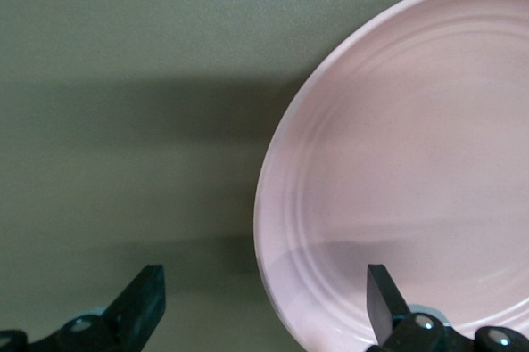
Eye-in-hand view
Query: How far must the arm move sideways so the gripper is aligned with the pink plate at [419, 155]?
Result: 7.1 centimeters right
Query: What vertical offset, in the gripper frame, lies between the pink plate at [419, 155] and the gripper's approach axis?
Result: 5.6 centimeters up
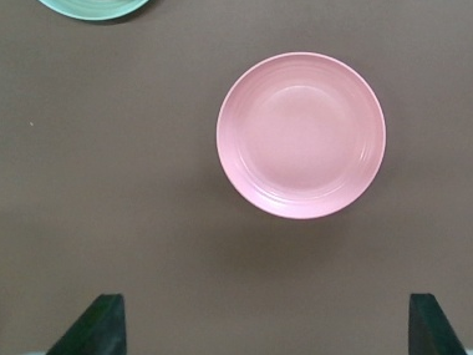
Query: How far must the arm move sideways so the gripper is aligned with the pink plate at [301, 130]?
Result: 1.3 centimeters right
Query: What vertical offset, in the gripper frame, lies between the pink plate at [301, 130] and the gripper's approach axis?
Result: 1.6 centimeters up
